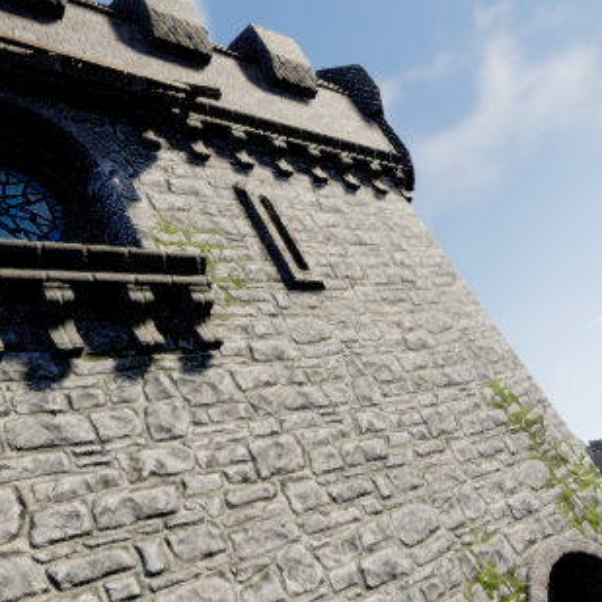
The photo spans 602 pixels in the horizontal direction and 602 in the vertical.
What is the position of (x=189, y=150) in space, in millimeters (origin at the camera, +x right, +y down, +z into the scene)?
(-1992, -2744, 12147)

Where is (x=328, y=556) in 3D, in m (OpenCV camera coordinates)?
(0.36, 3.15, 7.46)

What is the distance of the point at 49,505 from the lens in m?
6.34

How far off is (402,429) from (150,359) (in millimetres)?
4065

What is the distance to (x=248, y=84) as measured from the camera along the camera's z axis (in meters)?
14.6

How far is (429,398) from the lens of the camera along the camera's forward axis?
35.1 feet

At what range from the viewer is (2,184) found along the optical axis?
33.9 feet

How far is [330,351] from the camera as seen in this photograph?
10.2 m

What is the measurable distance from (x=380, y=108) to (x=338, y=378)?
9.92m

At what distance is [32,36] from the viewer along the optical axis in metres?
11.3

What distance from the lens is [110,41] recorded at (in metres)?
12.5

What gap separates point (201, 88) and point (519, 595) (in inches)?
377

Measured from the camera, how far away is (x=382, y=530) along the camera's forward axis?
814 cm

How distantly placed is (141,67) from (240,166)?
2529mm

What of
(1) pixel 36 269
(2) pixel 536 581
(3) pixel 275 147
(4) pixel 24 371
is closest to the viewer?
(4) pixel 24 371

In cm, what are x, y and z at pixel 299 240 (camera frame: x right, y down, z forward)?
(2, -108, 1174)

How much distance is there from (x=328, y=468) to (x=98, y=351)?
10.9 feet

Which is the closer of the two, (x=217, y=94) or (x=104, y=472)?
(x=104, y=472)

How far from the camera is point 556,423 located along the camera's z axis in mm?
12335

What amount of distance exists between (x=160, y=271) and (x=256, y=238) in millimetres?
2859

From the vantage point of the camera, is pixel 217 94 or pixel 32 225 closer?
pixel 32 225

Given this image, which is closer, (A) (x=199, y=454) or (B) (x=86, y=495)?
(B) (x=86, y=495)

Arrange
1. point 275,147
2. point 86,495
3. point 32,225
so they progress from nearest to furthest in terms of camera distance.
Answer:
point 86,495, point 32,225, point 275,147
